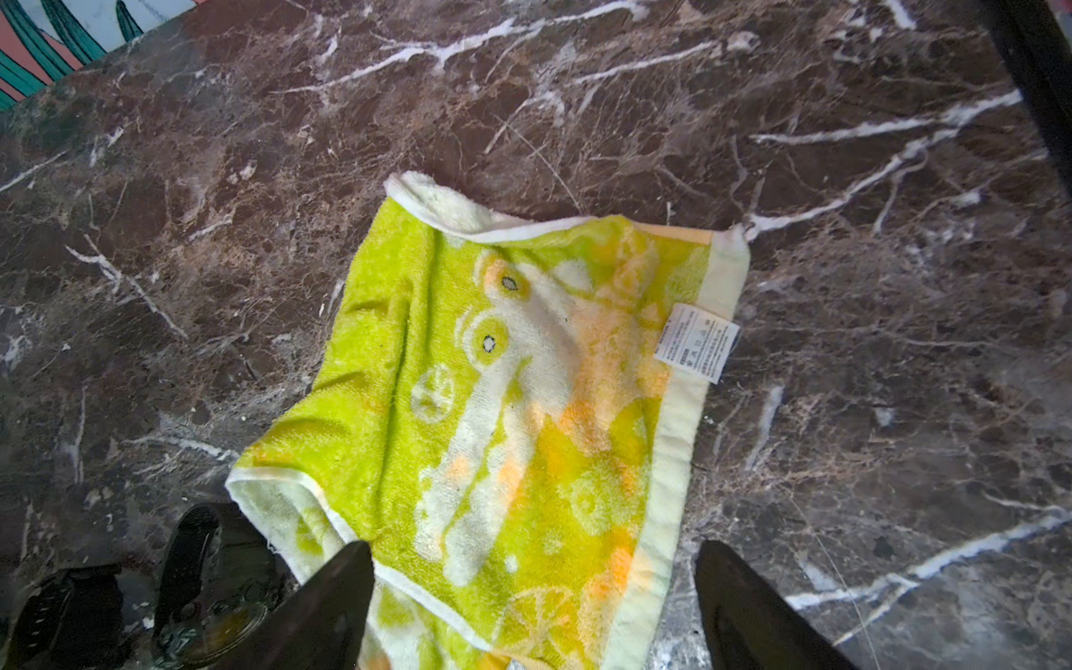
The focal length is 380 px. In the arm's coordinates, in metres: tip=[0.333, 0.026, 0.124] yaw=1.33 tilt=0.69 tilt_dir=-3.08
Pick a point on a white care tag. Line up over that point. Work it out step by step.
White care tag: pixel (698, 336)
Going straight down, the gripper lands at: (580, 490)
Offset right in the picture ≈ 0.062 m
Offset up in the picture ≈ 0.074 m
Picture right, in the arm's axes = (cos(yaw), sin(yaw)) = (cos(1.33), sin(1.33)) = (0.238, 0.971)
Picture up, in the arm's axes = (-sin(yaw), cos(yaw)) = (-0.971, 0.238)
Move = offset right * picture right + offset up * picture up = 0.062 * (0.238, 0.971) + 0.074 * (-0.971, 0.238) = (-0.057, 0.078) m
Target = tip + move = (0.333, 0.026) + (-0.057, 0.078) = (0.276, 0.104) m
Distance to move = sqrt((-0.057)^2 + 0.078^2) = 0.097 m
Lined up before the move (within 0.02 m)? 0.097 >= 0.02, so no
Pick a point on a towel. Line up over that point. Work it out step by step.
Towel: pixel (486, 440)
Going straight down, the gripper lands at: (580, 490)
Offset right in the picture ≈ -0.052 m
Offset up in the picture ≈ 0.022 m
Picture right, in the arm's axes = (cos(yaw), sin(yaw)) = (cos(1.33), sin(1.33)) = (0.238, 0.971)
Picture up, in the arm's axes = (-sin(yaw), cos(yaw)) = (-0.971, 0.238)
Move = offset right * picture right + offset up * picture up = -0.052 * (0.238, 0.971) + 0.022 * (-0.971, 0.238) = (-0.034, -0.045) m
Target = tip + move = (0.333, 0.026) + (-0.034, -0.045) = (0.299, -0.019) m
Distance to move = sqrt((-0.034)^2 + (-0.045)^2) = 0.056 m
Lined up before the move (within 0.02 m)? 0.056 >= 0.02, so no
